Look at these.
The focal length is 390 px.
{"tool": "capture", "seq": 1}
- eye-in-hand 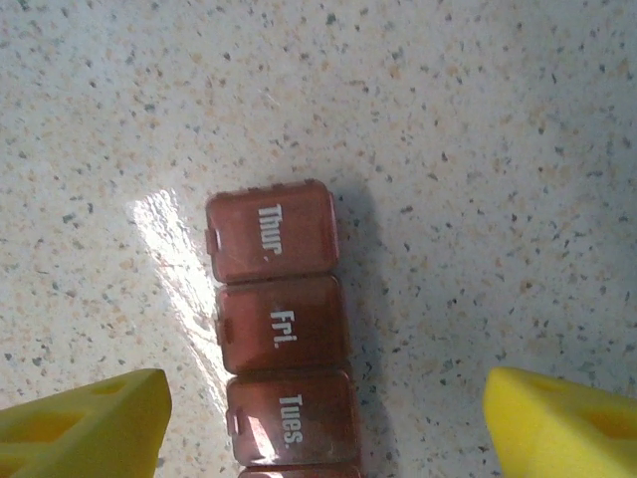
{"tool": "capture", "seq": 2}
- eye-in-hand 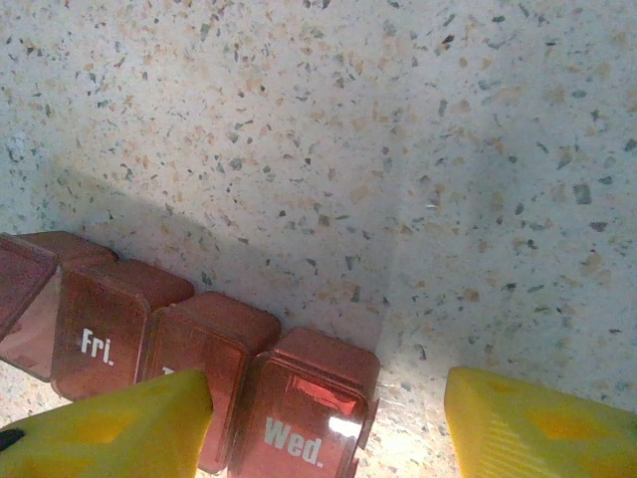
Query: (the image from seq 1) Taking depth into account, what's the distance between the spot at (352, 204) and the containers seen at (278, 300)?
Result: approx. 4.3cm
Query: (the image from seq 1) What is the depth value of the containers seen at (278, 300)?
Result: approx. 12.1cm
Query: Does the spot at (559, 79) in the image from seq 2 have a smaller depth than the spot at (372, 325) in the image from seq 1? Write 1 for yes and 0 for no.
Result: 1
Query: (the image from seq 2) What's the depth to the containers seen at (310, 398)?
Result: approx. 8.8cm
